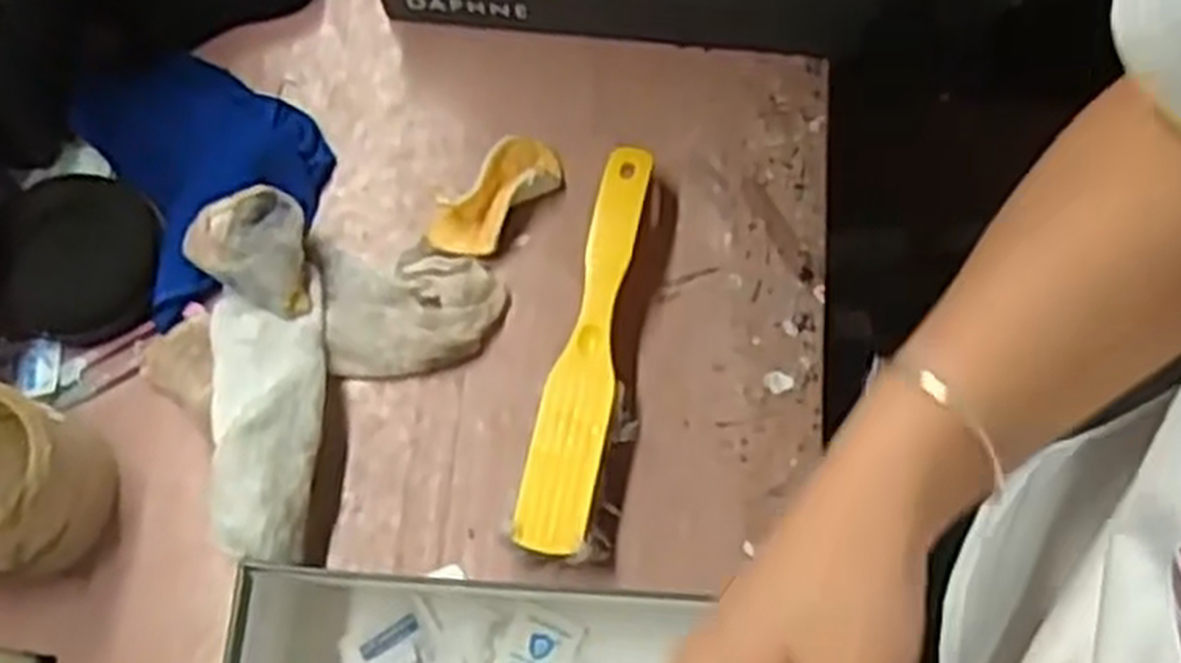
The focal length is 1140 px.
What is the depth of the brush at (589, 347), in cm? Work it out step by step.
Opposite edges: (638, 149), (542, 558)
Real span across the view ≈ 22.7 cm
Span in the image = √((638 - 542)² + (558 - 149)²) = 420 px
Depth = focal length · real span / span in the image = 1140 · 22.7 / 420 = 61.6 cm
